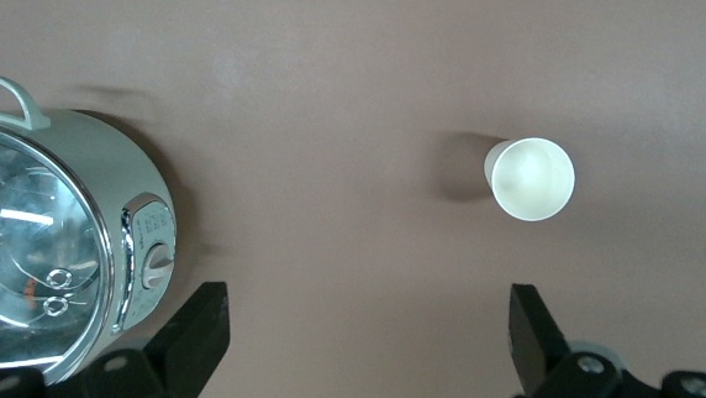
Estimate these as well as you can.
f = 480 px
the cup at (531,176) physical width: 3.1 in.
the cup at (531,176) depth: 18.3 in.
